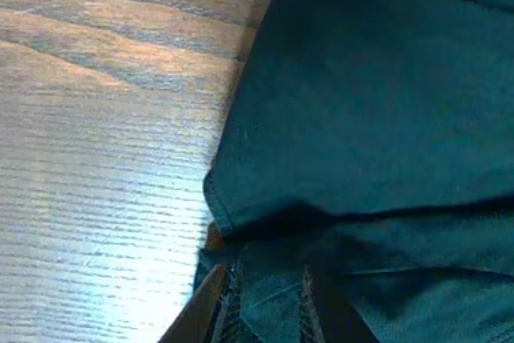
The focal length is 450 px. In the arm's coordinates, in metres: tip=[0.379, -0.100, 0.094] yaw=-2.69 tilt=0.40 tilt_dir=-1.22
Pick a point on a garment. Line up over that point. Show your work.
Garment: at (457, 155)
Where the gripper would land: (249, 192)
Offset right in the picture ≈ 0.091 m
Offset up in the picture ≈ 0.017 m
Picture right, in the arm's axes = (cos(yaw), sin(yaw)) = (cos(-2.69), sin(-2.69)) = (-0.900, -0.436)
Picture up, in the arm's axes = (-sin(yaw), cos(yaw)) = (0.436, -0.900)
Move = offset right * picture right + offset up * picture up = 0.091 * (-0.900, -0.436) + 0.017 * (0.436, -0.900) = (-0.074, -0.055) m
Goal = tip + move = (0.379, -0.100) + (-0.074, -0.055) = (0.305, -0.155) m
Length of the move = sqrt((-0.074)^2 + (-0.055)^2) = 0.092 m
Lined up before moving (within 0.02 m)? 0.092 >= 0.02, so no
